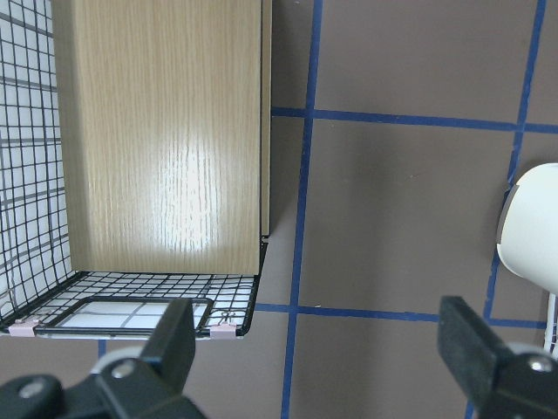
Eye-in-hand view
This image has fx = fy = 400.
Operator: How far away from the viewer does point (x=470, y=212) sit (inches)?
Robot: 18.8
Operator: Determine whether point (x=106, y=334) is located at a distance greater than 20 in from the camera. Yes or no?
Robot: no
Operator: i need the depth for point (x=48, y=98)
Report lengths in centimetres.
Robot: 41.4
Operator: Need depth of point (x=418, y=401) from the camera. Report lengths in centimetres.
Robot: 50.4
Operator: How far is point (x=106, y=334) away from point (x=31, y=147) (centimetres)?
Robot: 20.8
